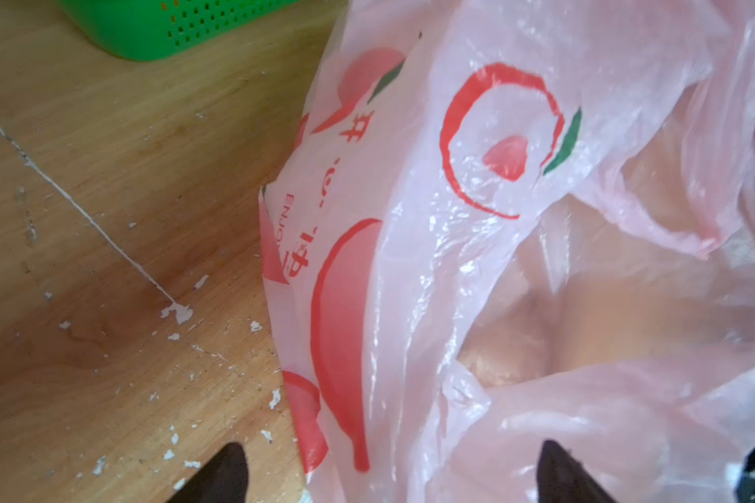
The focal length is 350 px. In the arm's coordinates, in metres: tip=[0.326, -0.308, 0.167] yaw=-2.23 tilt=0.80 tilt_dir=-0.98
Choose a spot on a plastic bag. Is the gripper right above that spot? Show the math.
Plastic bag: pixel (466, 195)
Spot straight below the gripper: (386, 463)
Offset right in the image ≈ 0.023 m
Offset up in the image ≈ 0.071 m
Image right, in the arm's axes = (cos(yaw), sin(yaw)) = (cos(-2.23), sin(-2.23)) = (-0.612, -0.790)
Image up, in the arm's axes = (-sin(yaw), cos(yaw)) = (0.790, -0.612)
Move = offset right × image right + offset up × image up = 0.023 × (-0.612, -0.790) + 0.071 × (0.790, -0.612) = (0.042, -0.062) m
Target = tip + move = (0.326, -0.308) + (0.042, -0.062) = (0.368, -0.370) m
Length of the move = √(0.042² + (-0.062)²) = 0.075 m
Lined up (within 0.02 m)? 0.075 ≥ 0.02, so no
